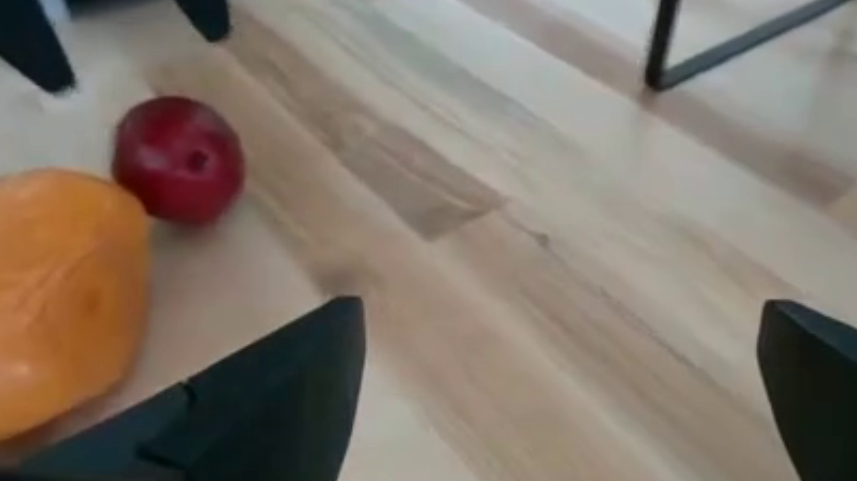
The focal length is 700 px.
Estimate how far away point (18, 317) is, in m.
0.18
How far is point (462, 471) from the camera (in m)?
0.19
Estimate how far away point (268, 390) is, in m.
0.07
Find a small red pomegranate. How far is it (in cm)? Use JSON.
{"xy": [178, 161], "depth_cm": 24.1}
